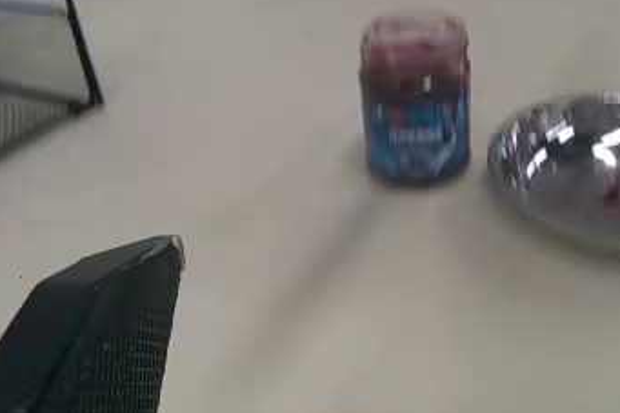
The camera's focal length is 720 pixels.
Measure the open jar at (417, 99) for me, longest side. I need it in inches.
3.4 in

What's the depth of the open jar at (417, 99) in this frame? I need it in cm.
34.4 cm

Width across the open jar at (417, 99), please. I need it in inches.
2.1 in

